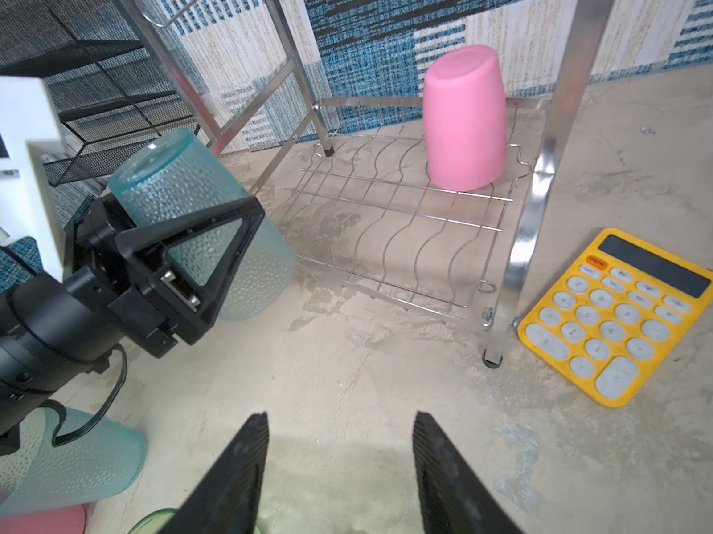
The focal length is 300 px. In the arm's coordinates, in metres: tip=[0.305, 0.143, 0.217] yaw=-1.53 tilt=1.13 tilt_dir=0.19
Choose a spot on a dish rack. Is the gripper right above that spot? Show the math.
Dish rack: pixel (417, 243)
Where the gripper would land: (413, 476)
Offset right in the picture ≈ 0.041 m
Offset up in the picture ≈ 0.220 m
Picture right, in the arm's axes = (cos(yaw), sin(yaw)) = (cos(-1.53), sin(-1.53)) = (0.041, -0.999)
Picture up, in the arm's axes = (-sin(yaw), cos(yaw)) = (0.999, 0.041)
Move = offset right * picture right + offset up * picture up = 0.041 * (0.041, -0.999) + 0.220 * (0.999, 0.041) = (0.221, -0.032) m
Target = tip + move = (0.305, 0.143) + (0.221, -0.032) = (0.526, 0.111) m
Length of the move = sqrt(0.221^2 + (-0.032)^2) = 0.223 m
Lined up (within 0.02 m)? 0.223 >= 0.02, so no
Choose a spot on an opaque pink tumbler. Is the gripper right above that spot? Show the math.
Opaque pink tumbler: pixel (465, 119)
Where the gripper would land: (413, 476)
Offset right in the picture ≈ 0.098 m
Offset up in the picture ≈ 0.232 m
Picture right, in the arm's axes = (cos(yaw), sin(yaw)) = (cos(-1.53), sin(-1.53)) = (0.041, -0.999)
Picture up, in the arm's axes = (-sin(yaw), cos(yaw)) = (0.999, 0.041)
Move = offset right * picture right + offset up * picture up = 0.098 * (0.041, -0.999) + 0.232 * (0.999, 0.041) = (0.236, -0.088) m
Target = tip + move = (0.305, 0.143) + (0.236, -0.088) = (0.541, 0.055) m
Length of the move = sqrt(0.236^2 + (-0.088)^2) = 0.252 m
Lined up (within 0.02 m)? 0.252 >= 0.02, so no
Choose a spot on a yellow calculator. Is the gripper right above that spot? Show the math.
Yellow calculator: pixel (610, 319)
Where the gripper would land: (413, 476)
Offset right in the picture ≈ 0.182 m
Offset up in the picture ≈ 0.097 m
Picture right, in the arm's axes = (cos(yaw), sin(yaw)) = (cos(-1.53), sin(-1.53)) = (0.041, -0.999)
Picture up, in the arm's axes = (-sin(yaw), cos(yaw)) = (0.999, 0.041)
Move = offset right * picture right + offset up * picture up = 0.182 * (0.041, -0.999) + 0.097 * (0.999, 0.041) = (0.104, -0.178) m
Target = tip + move = (0.305, 0.143) + (0.104, -0.178) = (0.409, -0.035) m
Length of the move = sqrt(0.104^2 + (-0.178)^2) = 0.206 m
Lined up (within 0.02 m)? 0.206 >= 0.02, so no
